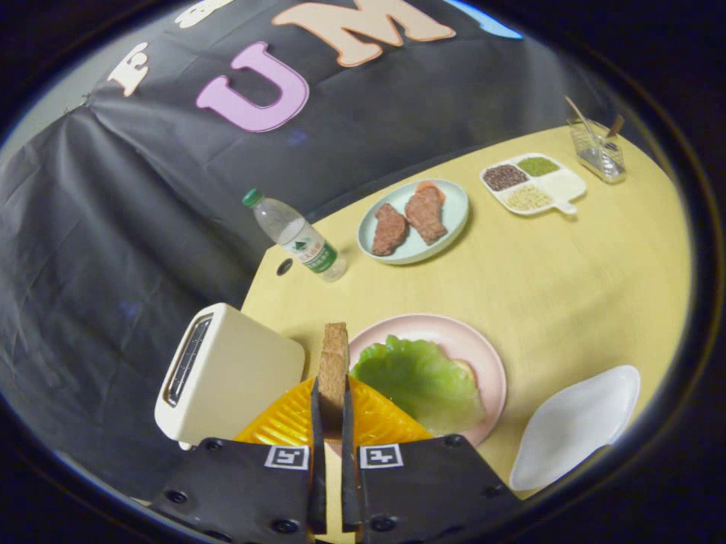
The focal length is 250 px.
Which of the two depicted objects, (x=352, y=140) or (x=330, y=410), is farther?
(x=352, y=140)

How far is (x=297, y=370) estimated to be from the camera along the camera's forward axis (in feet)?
1.02

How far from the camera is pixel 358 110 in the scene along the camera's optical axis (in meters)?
0.44

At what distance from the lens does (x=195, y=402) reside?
0.582ft

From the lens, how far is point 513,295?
0.25m

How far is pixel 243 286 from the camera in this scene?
2.545 ft

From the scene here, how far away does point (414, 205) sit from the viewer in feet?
1.35

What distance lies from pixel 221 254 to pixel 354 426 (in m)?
0.80

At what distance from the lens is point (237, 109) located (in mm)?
418

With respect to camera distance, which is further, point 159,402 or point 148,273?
point 148,273

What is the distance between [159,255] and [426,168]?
32.18 inches

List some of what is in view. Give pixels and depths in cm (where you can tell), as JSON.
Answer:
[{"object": "divided dish", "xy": [560, 185]}, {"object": "clear holder", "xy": [596, 149]}, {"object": "toaster", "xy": [227, 374], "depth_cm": 22.4}, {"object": "water bottle", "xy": [296, 236]}, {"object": "green lettuce leaf", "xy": [420, 381], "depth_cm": 20.0}, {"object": "pale green plate", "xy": [450, 219], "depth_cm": 36.9}]

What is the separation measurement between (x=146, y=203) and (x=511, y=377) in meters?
0.95

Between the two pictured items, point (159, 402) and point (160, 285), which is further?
point (160, 285)

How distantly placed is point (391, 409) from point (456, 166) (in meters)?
0.53

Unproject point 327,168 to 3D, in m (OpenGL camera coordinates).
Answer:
(-0.084, 0.309, -0.590)

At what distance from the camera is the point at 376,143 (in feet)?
1.71

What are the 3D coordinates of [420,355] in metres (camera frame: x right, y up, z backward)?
(0.057, -0.091, -0.222)
